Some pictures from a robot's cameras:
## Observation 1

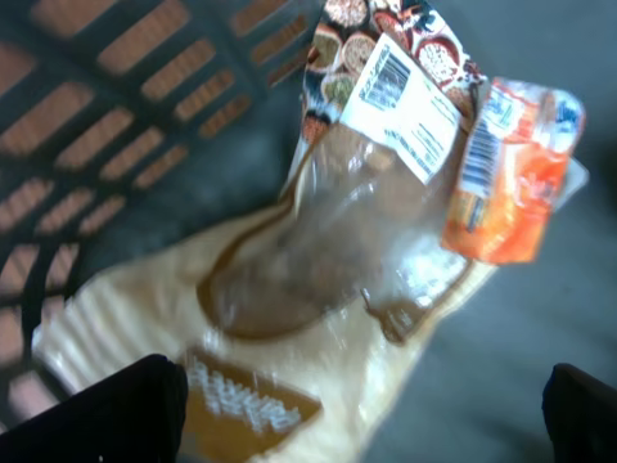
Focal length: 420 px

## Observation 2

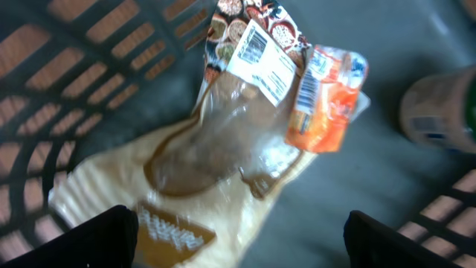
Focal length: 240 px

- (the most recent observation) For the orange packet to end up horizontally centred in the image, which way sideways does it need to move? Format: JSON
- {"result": "left"}
